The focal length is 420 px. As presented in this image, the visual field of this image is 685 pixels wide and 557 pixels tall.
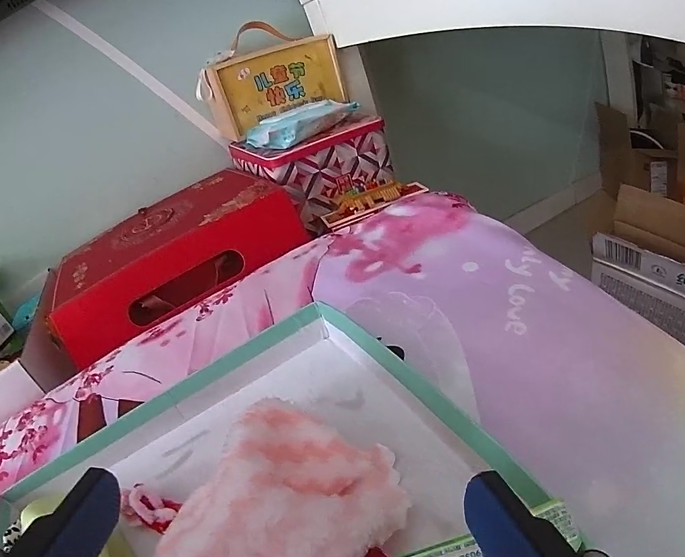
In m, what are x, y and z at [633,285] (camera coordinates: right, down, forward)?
(0.353, -0.009, 0.413)

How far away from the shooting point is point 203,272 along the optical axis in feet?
1.584

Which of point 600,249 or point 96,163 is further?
point 96,163

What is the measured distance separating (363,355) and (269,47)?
21.27 inches

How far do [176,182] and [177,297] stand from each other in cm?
30.2

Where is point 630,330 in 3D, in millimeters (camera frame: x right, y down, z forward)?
(199, 25, 235)

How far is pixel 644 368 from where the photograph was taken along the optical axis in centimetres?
20.7

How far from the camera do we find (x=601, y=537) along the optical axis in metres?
0.136

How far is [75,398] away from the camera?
0.321 metres

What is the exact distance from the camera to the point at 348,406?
0.792 ft

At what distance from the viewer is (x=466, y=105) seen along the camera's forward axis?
3.083 feet

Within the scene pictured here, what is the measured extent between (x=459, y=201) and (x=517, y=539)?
39.7cm

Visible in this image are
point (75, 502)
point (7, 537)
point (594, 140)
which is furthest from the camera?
point (594, 140)

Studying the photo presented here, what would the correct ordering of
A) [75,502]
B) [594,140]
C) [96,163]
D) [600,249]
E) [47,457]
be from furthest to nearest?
[594,140] > [96,163] > [600,249] > [47,457] > [75,502]

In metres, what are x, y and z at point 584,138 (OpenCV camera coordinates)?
(0.862, -0.525, 1.240)

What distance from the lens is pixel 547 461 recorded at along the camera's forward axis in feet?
0.586

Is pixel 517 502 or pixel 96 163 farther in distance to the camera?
pixel 96 163

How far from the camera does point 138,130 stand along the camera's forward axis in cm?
61.7

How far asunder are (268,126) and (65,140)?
13.74 inches

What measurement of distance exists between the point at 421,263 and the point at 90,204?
1.868 ft

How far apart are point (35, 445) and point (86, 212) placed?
457 mm

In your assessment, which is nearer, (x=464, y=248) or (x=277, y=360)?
(x=277, y=360)

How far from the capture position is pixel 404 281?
33.2cm
